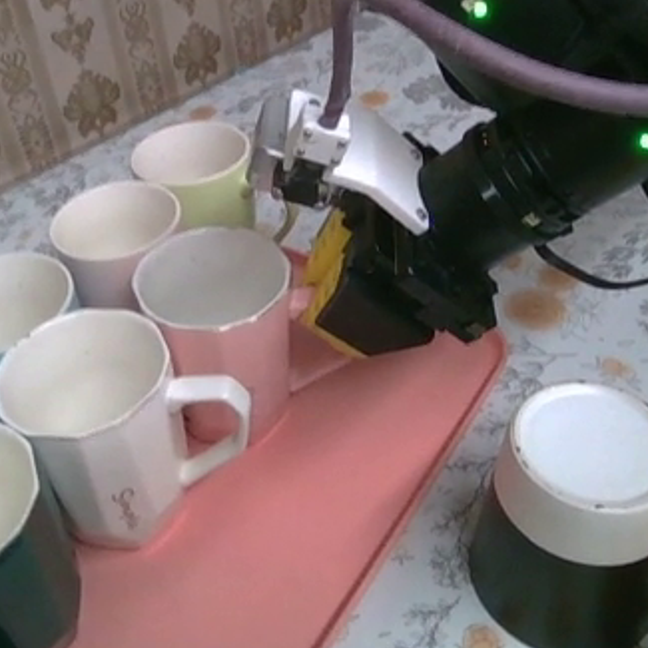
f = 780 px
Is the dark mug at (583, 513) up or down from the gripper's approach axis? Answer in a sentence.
To aim directly at the dark mug at (583, 513), the end effector must shift, in its own frame, down.
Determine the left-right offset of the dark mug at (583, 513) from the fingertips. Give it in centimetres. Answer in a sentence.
The TCP must translate sideways to align with the dark mug at (583, 513), by 11.6 cm right.
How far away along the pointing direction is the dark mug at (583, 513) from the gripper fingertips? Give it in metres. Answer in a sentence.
The remaining forward travel before the fingers are even with the dark mug at (583, 513) is 0.153 m.
